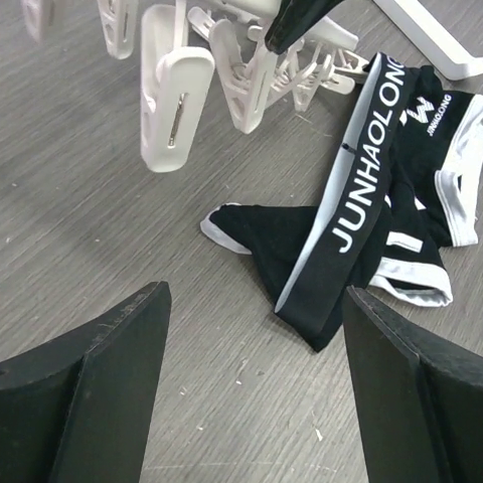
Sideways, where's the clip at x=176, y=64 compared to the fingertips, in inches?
left: 0.9 in

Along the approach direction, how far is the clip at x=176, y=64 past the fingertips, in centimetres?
3.8 cm

